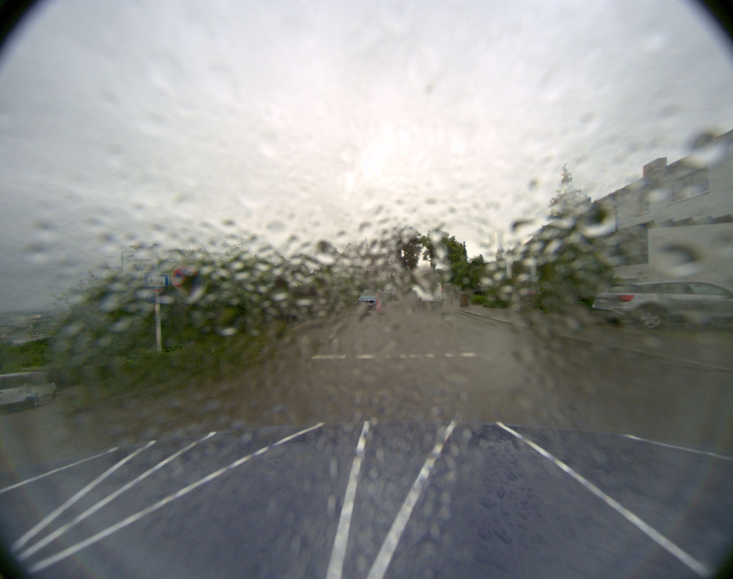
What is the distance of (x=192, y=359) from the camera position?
16.5ft

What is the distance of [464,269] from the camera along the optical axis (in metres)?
36.5

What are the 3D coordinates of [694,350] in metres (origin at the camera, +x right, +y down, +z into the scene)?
(7.19, 1.29, 5.68)

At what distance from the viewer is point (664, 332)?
7.99m

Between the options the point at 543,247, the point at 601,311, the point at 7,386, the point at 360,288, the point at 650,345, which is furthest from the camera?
the point at 360,288

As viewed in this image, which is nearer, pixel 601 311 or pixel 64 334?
pixel 64 334

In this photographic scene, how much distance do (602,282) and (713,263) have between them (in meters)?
4.86

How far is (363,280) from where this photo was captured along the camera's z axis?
29504 millimetres

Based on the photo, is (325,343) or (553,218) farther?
(553,218)

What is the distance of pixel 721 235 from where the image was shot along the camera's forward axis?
1141cm

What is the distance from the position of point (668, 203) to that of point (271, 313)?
21.3m

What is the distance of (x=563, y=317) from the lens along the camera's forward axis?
11.6 metres

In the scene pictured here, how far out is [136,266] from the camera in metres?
5.34

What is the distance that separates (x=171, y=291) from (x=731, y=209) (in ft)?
70.6

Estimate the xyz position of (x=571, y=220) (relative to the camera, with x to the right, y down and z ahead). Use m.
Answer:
(14.88, -5.25, 18.78)

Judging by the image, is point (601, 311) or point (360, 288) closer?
point (601, 311)

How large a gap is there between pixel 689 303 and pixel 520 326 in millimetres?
4332

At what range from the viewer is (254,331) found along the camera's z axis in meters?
7.88

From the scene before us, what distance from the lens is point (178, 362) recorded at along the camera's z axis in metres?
5.00

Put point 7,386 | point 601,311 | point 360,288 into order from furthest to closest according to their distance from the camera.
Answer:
point 360,288 > point 7,386 > point 601,311

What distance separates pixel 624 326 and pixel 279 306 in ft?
38.7

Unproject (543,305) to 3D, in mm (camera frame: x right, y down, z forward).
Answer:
(8529, 616, 12527)

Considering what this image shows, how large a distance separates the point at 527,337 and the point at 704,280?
309 inches
